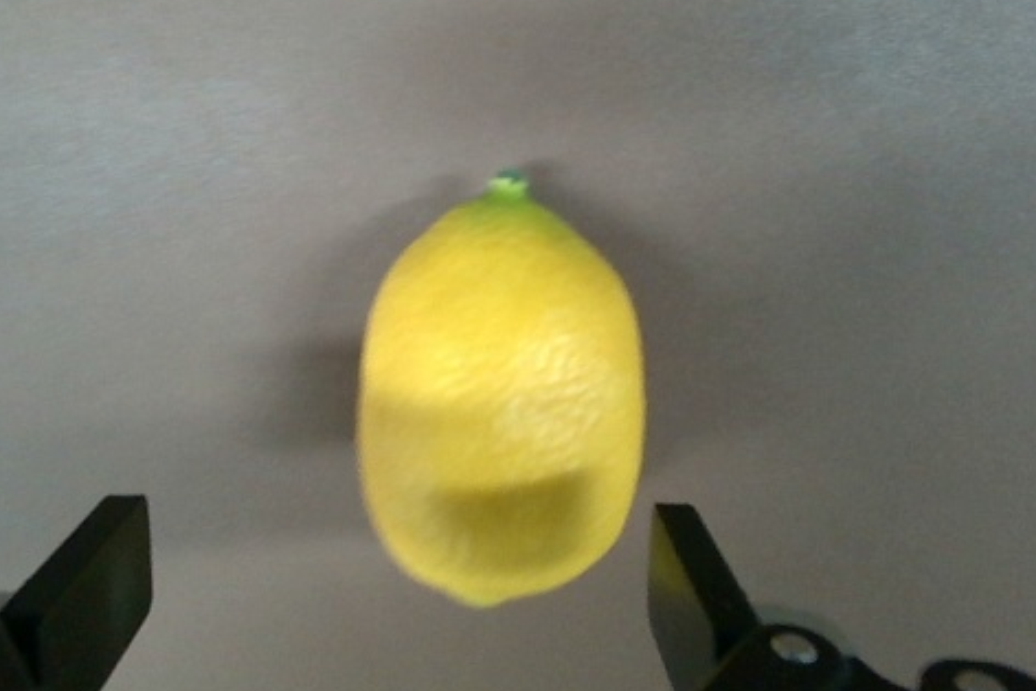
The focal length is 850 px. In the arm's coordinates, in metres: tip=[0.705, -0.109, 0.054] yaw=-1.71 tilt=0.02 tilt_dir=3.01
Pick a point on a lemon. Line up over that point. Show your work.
Lemon: pixel (503, 389)
Where the gripper would land: (404, 519)
Gap right in the picture ≈ 0.021 m
Gap up in the picture ≈ 0.028 m
Picture right, in the arm's axes = (cos(yaw), sin(yaw)) = (cos(-1.71), sin(-1.71)) = (-0.139, -0.990)
Picture up, in the arm's axes = (-sin(yaw), cos(yaw)) = (0.990, -0.139)
Move = gap right × picture right + gap up × picture up = 0.021 × (-0.139, -0.990) + 0.028 × (0.990, -0.139) = (0.025, -0.025) m
Goal = tip + move = (0.705, -0.109) + (0.025, -0.025) = (0.730, -0.134) m
Distance to move = √(0.025² + (-0.025)²) = 0.035 m
Lined up before moving (within 0.02 m)? 0.035 ≥ 0.02, so no
